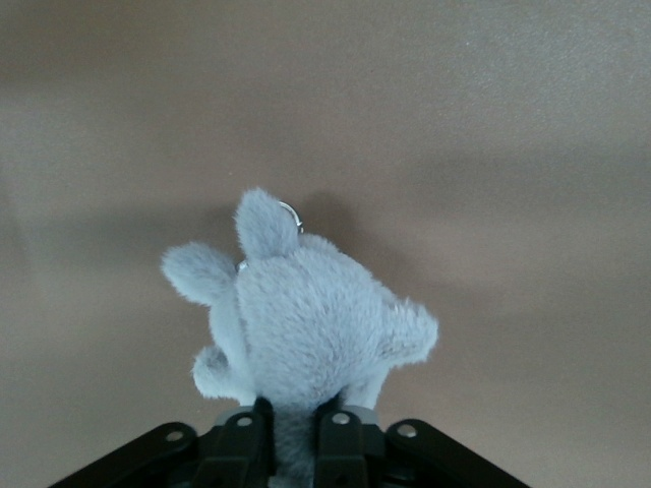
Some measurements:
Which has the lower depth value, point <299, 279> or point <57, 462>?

point <299, 279>

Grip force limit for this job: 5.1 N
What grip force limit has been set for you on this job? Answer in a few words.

5.1 N

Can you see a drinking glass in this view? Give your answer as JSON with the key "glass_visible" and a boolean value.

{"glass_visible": false}

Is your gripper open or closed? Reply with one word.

Closed

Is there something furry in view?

Yes, there is.

